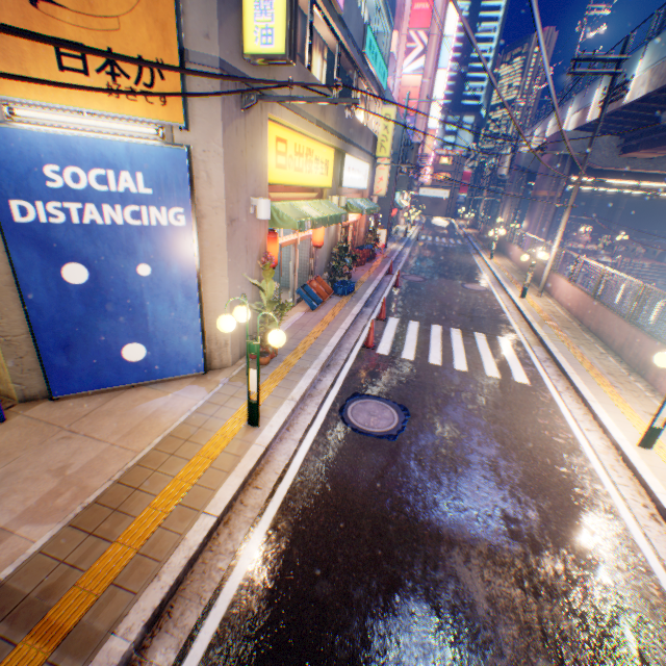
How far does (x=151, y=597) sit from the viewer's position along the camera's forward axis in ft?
11.4

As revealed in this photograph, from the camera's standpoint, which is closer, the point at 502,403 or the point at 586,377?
the point at 502,403

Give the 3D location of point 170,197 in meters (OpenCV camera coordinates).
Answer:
(-2.79, -2.33, 5.70)

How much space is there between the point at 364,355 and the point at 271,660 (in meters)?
6.82

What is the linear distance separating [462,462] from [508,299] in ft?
41.2

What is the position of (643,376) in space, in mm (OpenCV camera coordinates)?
(8359, 1162, 8961)

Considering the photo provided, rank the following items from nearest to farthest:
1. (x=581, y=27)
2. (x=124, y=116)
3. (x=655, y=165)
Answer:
(x=124, y=116) < (x=655, y=165) < (x=581, y=27)

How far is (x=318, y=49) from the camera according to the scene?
10.5 meters

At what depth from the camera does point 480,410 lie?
7.43m

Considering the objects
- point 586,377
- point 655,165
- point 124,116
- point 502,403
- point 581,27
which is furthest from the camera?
point 581,27

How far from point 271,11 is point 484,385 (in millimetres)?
8814

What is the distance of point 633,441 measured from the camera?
655 centimetres

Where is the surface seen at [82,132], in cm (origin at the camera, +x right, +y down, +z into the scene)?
(-368, -294, 489)

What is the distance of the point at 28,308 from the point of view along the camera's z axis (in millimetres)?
5379

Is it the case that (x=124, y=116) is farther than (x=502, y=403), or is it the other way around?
(x=502, y=403)

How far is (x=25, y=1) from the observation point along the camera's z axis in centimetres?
417

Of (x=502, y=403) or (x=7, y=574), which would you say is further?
(x=502, y=403)

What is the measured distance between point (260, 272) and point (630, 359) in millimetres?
10726

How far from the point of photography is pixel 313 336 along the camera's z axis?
9.72 meters

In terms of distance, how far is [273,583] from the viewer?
3885mm

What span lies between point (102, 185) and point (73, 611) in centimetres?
551

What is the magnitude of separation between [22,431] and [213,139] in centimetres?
583

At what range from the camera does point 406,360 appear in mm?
9328
